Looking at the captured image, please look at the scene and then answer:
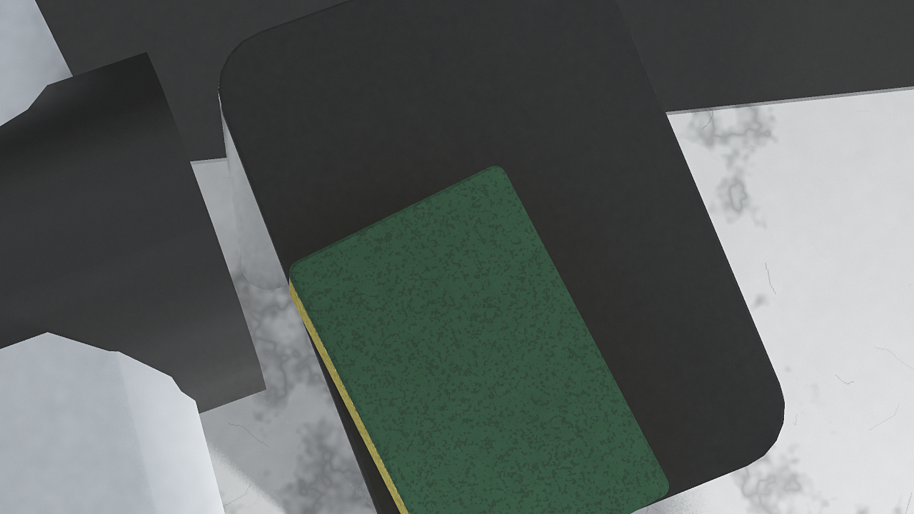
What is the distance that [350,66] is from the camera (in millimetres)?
573

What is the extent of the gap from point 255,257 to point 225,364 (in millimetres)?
333

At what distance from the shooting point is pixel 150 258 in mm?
420

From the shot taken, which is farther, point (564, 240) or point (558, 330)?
point (564, 240)

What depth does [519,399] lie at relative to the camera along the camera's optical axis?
0.53 m

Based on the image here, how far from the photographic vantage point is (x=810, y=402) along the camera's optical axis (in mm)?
850

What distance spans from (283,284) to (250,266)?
0.04 meters

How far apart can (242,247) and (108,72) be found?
0.33 metres

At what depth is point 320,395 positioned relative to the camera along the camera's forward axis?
2.731 feet

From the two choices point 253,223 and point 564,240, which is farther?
point 253,223

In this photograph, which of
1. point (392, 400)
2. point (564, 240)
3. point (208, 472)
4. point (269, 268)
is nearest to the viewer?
point (208, 472)

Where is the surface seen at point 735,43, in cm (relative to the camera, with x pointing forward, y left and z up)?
(169.4, -23.9, 18.4)

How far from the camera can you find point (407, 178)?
1.865 feet

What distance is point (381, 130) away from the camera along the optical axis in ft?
1.87

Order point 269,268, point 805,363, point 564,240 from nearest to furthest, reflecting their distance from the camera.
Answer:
1. point 564,240
2. point 269,268
3. point 805,363

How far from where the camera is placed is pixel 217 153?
1638 millimetres

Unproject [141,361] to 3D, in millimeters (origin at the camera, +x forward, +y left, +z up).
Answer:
(428, 69, -23)

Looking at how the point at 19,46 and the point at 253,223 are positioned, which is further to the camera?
the point at 253,223

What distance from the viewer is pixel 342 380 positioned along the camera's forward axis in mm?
524

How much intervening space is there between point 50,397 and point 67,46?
1270mm

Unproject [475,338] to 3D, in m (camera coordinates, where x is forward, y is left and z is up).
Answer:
(0.528, -0.005, -0.022)

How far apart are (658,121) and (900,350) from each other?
1.050 feet

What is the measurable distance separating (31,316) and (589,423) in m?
0.17
